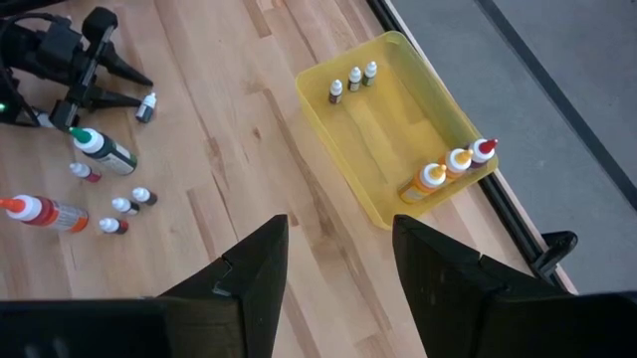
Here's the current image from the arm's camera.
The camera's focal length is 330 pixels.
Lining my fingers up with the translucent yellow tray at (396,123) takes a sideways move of 11.5 cm right.
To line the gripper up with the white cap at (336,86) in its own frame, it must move 1.2 cm up.
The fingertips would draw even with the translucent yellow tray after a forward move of 41.6 cm.
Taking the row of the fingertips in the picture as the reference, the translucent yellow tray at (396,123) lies above it.
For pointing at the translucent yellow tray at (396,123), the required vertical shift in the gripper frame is down.
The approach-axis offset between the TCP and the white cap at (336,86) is 40.5 cm.
